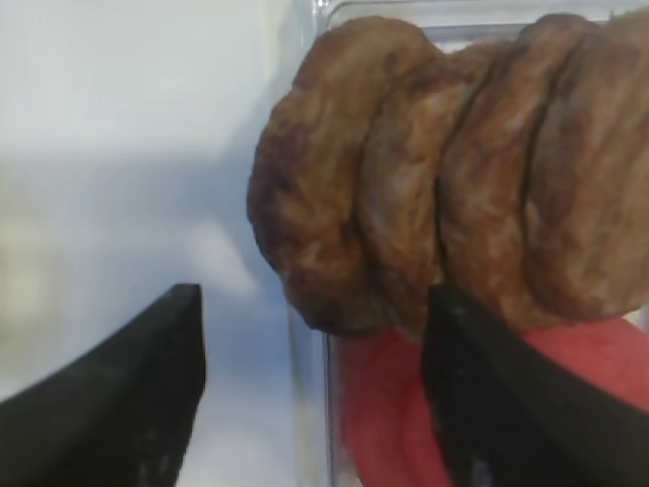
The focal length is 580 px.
Would the gripper have to move left or right to meet the red tomato disc at pixel column 607, row 352? Return JSON. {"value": "right"}
How far away from the viewer does the red tomato disc at pixel column 607, row 352 sit in millimetres? Return JSON. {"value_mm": 201}
